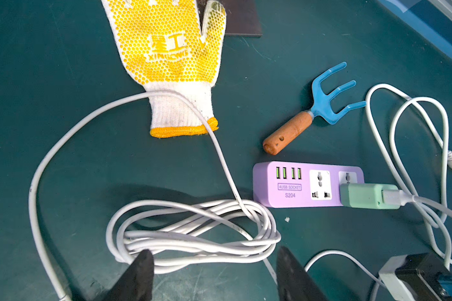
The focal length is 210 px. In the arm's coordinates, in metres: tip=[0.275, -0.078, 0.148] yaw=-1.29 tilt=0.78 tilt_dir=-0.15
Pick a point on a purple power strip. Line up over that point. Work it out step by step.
Purple power strip: pixel (288, 184)
Going straight down, the gripper lands at: (164, 214)
Error right in the picture ≈ 0.131 m
Error up in the picture ≈ 0.025 m
Picture right, in the arm's axes = (cos(yaw), sin(yaw)) = (cos(-1.29), sin(-1.29)) = (0.277, -0.961)
Picture up, in the arm's axes = (-sin(yaw), cos(yaw)) = (0.961, 0.277)
Move = error right × picture right + error up × picture up = 0.131 × (0.277, -0.961) + 0.025 × (0.961, 0.277) = (0.060, -0.119) m
New position = tip + move = (0.275, -0.078) + (0.060, -0.119) = (0.335, -0.197) m
Length of the move = √(0.060² + (-0.119)²) = 0.133 m
Lined up already (within 0.02 m)? 0.133 ≥ 0.02, so no
